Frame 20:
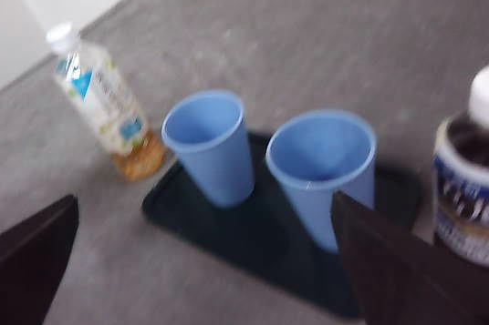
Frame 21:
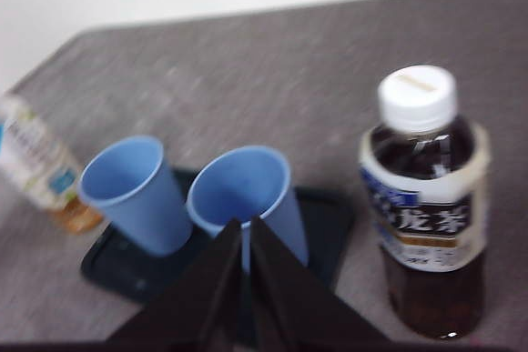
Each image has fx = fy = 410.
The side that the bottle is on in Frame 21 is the right.
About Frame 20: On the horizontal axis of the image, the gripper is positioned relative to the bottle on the right.
